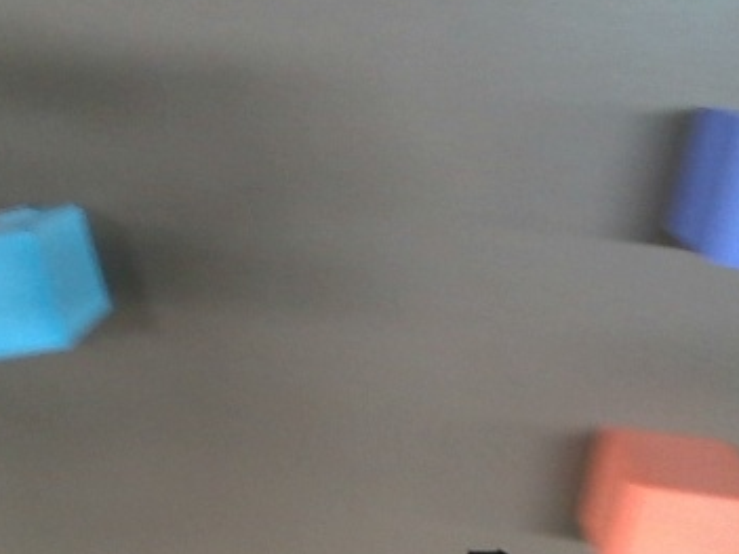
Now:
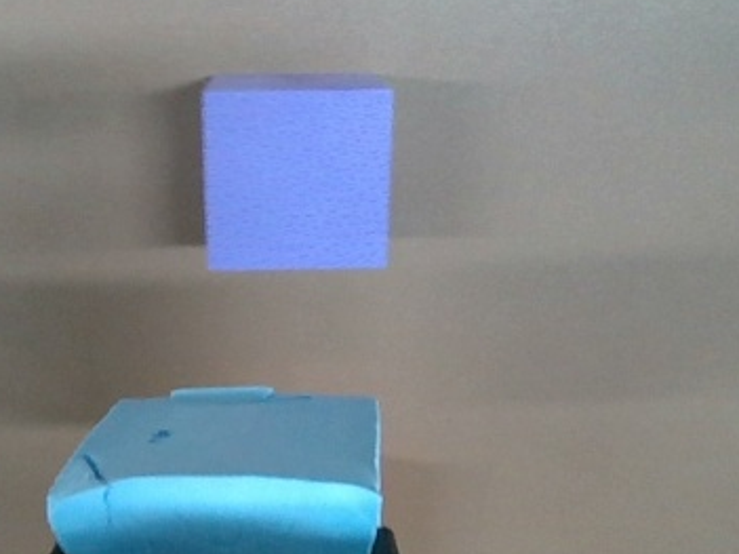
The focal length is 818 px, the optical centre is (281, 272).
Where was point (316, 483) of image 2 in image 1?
out of view
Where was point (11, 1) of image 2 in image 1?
[557, 23]
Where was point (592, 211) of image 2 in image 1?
out of view
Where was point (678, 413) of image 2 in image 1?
out of view
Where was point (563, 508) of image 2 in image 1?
out of view
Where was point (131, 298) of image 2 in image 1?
[582, 278]
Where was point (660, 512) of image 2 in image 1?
out of view
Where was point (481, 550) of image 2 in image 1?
out of view
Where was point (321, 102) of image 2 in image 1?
out of view
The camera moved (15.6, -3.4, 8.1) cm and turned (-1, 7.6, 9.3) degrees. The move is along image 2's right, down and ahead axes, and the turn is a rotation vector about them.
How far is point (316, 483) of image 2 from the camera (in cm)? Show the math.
Match in image 1: out of view, so can't triangulate
Depth ≈ 14.1 cm
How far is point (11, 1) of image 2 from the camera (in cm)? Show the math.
Match in image 1: (557, 23)
Lens distortion: small
Without the rotation = (557, 23) rotated by (1, -7.6, -9.3) degrees = (399, -16)
Shift in x = 399 - 11 = 388 px
Pixels from centre = 399 - 281 = 118 px
Depth = (focal length · move right - pixels from centre · move ahead) / shift = (818 · 15.6 - 118 · 8.1) / 388 = (12760.8 - 955.8) / 388 = 11805 / 388 = 30.4 cm
